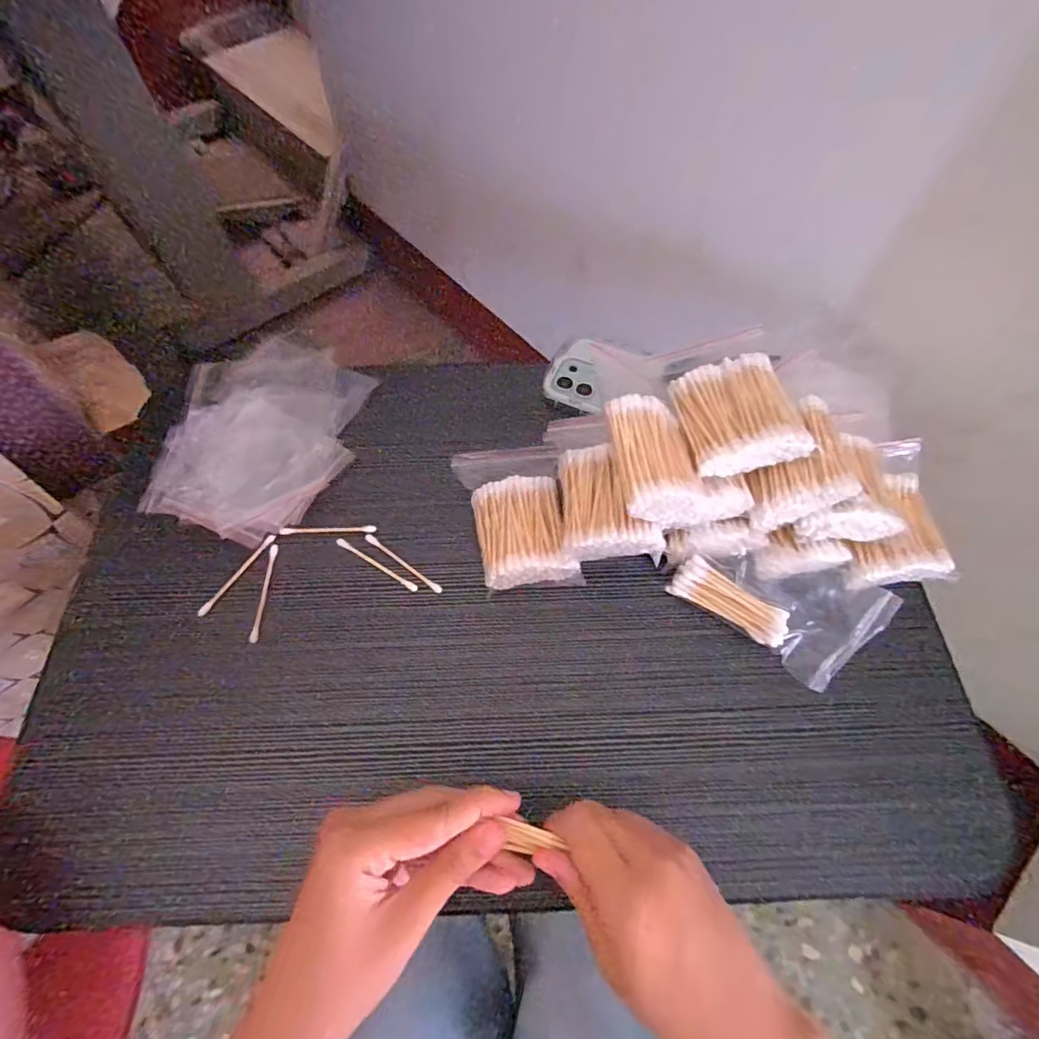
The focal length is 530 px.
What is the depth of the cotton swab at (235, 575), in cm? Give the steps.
Edge pixels: (274, 536), (199, 616)
Real size: about 7.8 cm
Apparent size = sqrt((274 - 199)^2 + (616 - 536)^2) = 110 px
Distance = focal length * real size / apparent size = 530 * 7.8 / 110 = 37.6 cm
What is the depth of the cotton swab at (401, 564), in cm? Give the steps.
Edge pixels: (365, 535), (442, 593)
Real size: about 6.8 cm
Apparent size = sqrt((442 - 365)^2 + (593 - 535)^2) = 96 px
Distance = focal length * real size / apparent size = 530 * 6.8 / 96 = 37.5 cm
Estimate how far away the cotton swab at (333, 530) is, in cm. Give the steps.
Edge pixels: (278, 532), (377, 530)
Real size: about 7.4 cm
Apparent size = sqrt((377 - 278)^2 + (532 - 530)^2) = 99 px
Distance = focal length * real size / apparent size = 530 * 7.4 / 99 = 39.6 cm
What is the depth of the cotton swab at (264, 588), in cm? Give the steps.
Edge pixels: (275, 542), (252, 644)
Real size: about 7.2 cm
Apparent size = sqrt((275 - 252)^2 + (644 - 542)^2) = 105 px
Distance = focal length * real size / apparent size = 530 * 7.2 / 105 = 36.3 cm
